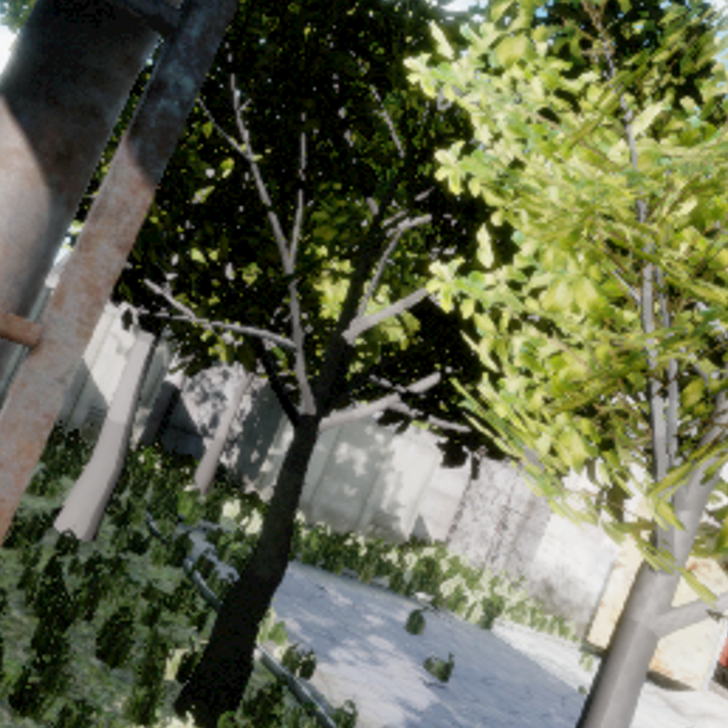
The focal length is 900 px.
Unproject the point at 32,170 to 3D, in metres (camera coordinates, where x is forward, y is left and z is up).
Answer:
(3.98, 1.54, 0.90)

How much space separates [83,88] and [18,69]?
0.32m

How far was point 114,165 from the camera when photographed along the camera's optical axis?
8.45 ft

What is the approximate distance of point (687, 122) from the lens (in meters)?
4.45

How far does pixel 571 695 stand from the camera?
18.5m

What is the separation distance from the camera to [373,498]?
2664cm

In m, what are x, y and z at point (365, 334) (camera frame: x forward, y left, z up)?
(22.92, 0.08, 0.84)

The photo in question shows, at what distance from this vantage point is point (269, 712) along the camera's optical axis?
9695mm

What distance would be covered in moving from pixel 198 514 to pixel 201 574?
387 cm

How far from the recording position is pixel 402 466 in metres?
27.0

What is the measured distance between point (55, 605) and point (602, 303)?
291 inches

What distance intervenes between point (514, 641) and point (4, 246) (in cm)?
1954

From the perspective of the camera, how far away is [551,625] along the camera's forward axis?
25.0m

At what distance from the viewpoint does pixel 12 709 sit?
7659 mm

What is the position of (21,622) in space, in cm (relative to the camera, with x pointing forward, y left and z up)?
(957, 370, -272)

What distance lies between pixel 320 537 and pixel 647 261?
1946 centimetres

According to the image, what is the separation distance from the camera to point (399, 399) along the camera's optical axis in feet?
31.8

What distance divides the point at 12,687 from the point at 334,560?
12.5 m
